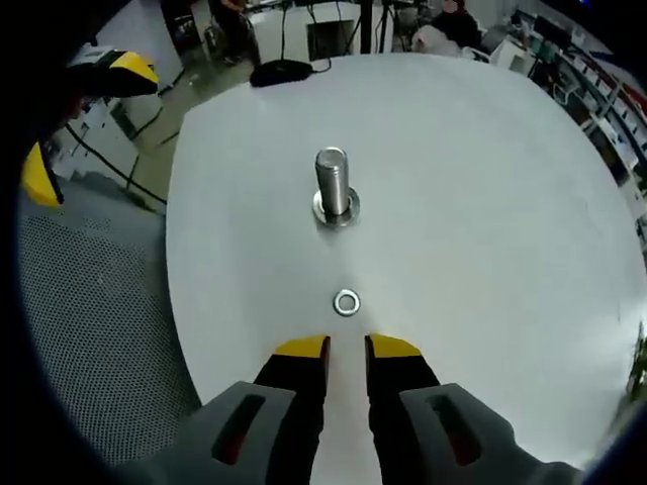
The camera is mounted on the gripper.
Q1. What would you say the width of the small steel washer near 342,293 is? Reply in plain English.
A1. About 19 mm, judging by the image.

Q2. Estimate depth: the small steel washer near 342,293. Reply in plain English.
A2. It's roughly 152 mm from the lens.

